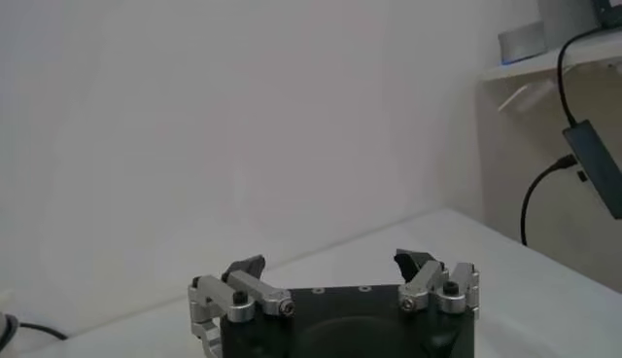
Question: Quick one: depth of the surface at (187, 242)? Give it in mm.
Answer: I'd estimate 543 millimeters.

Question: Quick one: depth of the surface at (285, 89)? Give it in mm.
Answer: I'd estimate 493 millimeters.

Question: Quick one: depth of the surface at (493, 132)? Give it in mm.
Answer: I'd estimate 531 millimeters.

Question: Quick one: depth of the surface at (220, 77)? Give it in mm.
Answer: I'd estimate 482 millimeters.

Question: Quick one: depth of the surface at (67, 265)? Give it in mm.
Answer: I'd estimate 536 millimeters.

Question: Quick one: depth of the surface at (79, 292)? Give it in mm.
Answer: I'd estimate 546 millimeters.

